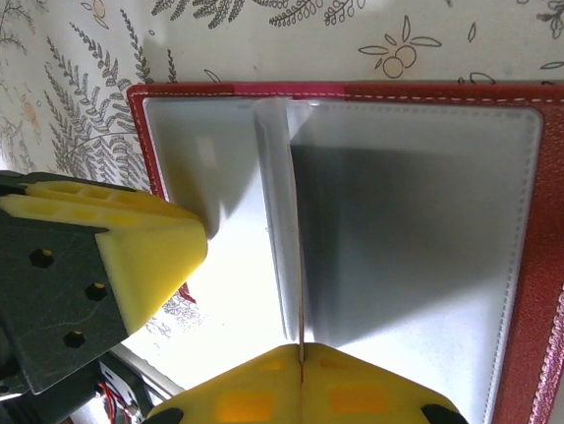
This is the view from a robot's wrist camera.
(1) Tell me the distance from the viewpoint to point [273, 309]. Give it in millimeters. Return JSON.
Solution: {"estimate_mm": 156}
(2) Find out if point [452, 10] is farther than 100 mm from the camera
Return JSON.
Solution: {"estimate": false}
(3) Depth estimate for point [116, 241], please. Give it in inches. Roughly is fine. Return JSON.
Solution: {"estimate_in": 5}
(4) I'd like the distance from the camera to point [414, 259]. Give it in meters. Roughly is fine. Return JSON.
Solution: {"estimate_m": 0.10}
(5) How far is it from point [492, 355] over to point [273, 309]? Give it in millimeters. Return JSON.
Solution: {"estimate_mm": 83}
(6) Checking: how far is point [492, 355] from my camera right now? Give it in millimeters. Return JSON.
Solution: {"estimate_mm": 99}
